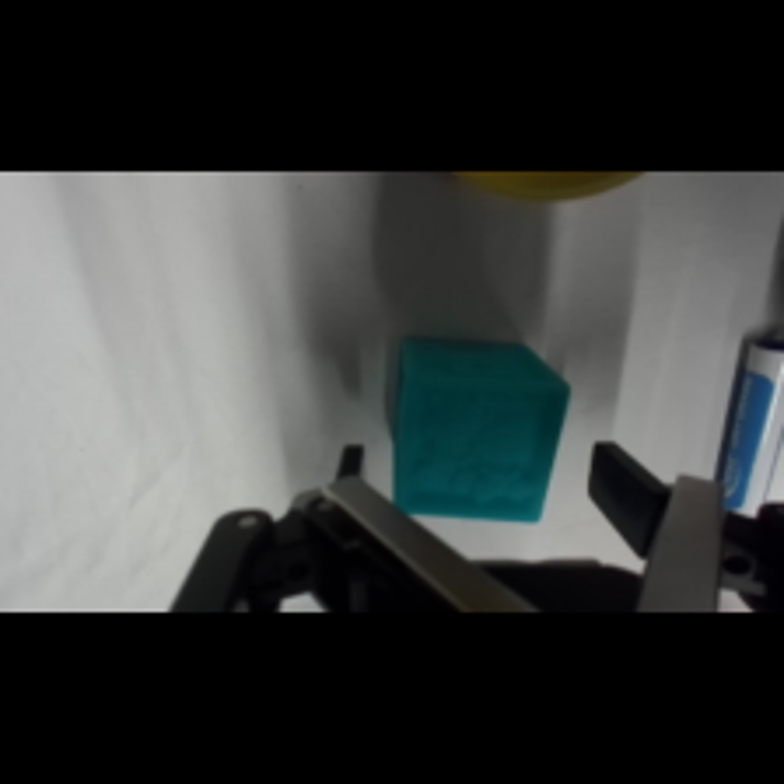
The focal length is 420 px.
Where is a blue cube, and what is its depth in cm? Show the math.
Pixel: (477, 428)
Edges: (396, 425), (556, 436)
Size in the image = sqrt((556 - 396)^2 + (436 - 425)^2) = 160 px
Physical size: about 5.6 cm
Distance = focal length * physical size / size in the image = 420 * 5.6 / 160 = 14.7 cm
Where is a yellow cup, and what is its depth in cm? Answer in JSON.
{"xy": [537, 190], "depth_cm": 9.4}
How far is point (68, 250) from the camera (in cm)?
17.0
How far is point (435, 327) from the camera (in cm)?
18.2
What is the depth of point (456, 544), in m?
0.22
